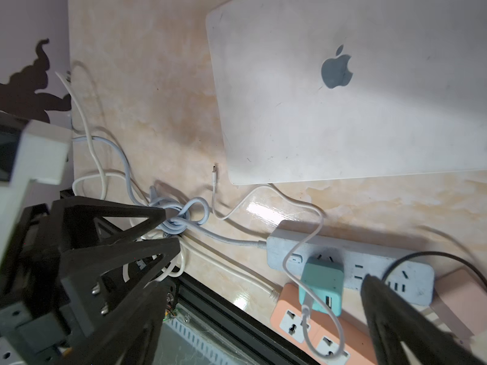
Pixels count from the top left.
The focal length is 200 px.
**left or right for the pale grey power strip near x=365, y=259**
Should be right.

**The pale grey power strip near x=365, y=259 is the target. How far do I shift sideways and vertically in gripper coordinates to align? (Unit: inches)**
Move 4.2 in right and 3.3 in down.

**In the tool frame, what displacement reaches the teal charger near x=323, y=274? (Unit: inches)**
Shift 2.4 in right, 3.6 in down and 3.5 in forward.

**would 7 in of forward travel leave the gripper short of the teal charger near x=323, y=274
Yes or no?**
no

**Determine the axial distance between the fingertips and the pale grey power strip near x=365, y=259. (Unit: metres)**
0.099 m in the pointing direction.

